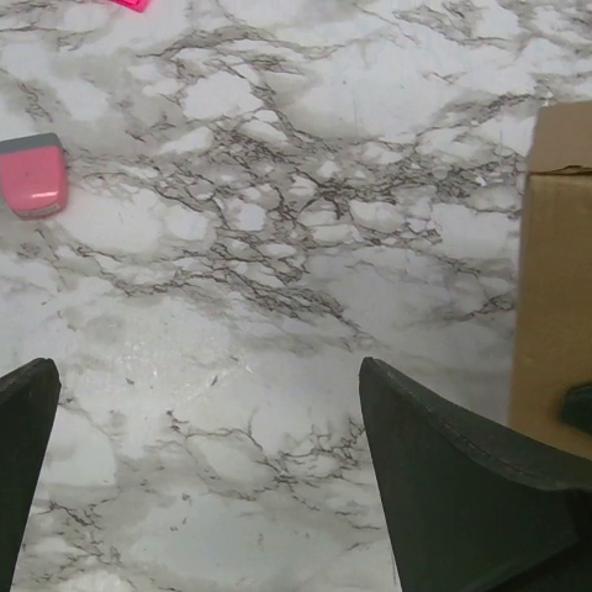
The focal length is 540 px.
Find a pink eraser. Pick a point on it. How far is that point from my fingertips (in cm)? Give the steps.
Where the fingertips would meet: at (207, 370), depth ≈ 14.9 cm
Pink eraser: at (30, 157), depth ≈ 36.2 cm
Forward = object depth − fingertip depth = 36.2 − 14.9 = 21.3 cm
Right of the fingertips ≈ -13.1 cm
Down from the fingertips ≈ -11.7 cm
Distance = √(forward² + right² + down²) = √(21.3² + (-13.1)² + (-11.7)²) = 27.6 cm
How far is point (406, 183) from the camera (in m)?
0.387
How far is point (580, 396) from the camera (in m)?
0.188
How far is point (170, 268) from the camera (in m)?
0.369
